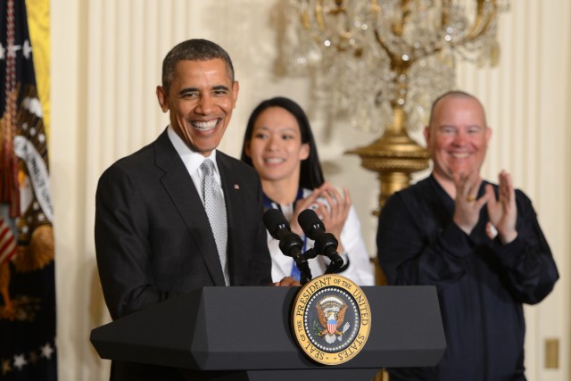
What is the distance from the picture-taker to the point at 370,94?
31.0 feet

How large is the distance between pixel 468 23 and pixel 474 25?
62cm

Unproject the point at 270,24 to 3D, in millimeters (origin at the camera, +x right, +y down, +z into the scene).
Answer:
(-72, -816, 10305)

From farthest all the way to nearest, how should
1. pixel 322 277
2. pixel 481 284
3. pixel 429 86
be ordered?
1. pixel 429 86
2. pixel 481 284
3. pixel 322 277

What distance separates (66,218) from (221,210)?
14.5 feet

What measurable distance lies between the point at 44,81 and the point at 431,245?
9.29 ft

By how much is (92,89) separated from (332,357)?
217 inches

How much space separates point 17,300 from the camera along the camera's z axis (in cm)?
889

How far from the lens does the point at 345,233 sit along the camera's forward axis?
796cm

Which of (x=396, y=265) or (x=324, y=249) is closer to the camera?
(x=324, y=249)

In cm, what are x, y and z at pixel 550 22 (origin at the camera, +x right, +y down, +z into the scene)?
(140, -89, 1107)

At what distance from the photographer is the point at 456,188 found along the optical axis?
23.1 feet

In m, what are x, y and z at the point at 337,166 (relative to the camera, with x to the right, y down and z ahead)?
(0.26, -0.12, 10.59)

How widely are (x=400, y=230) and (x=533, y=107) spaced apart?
12.7ft

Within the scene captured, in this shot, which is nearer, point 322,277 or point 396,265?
point 322,277

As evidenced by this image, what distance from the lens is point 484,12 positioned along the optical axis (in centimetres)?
945

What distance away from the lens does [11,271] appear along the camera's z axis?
889 centimetres

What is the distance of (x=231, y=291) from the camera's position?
13.8 ft

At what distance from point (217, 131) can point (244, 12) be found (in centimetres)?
505

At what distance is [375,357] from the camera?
433 centimetres

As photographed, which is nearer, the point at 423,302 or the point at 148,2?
the point at 423,302

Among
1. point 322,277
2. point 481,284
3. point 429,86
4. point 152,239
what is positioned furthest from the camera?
point 429,86

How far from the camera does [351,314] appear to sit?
427 cm
